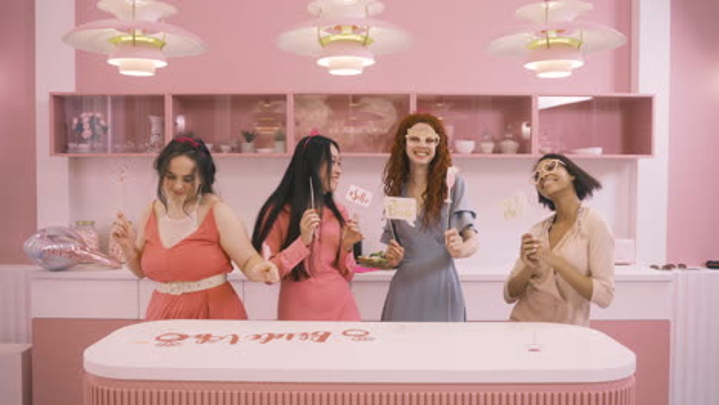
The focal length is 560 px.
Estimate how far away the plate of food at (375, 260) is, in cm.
247.8
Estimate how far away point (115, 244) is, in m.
3.738
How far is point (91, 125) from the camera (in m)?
3.697
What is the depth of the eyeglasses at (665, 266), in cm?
370.2
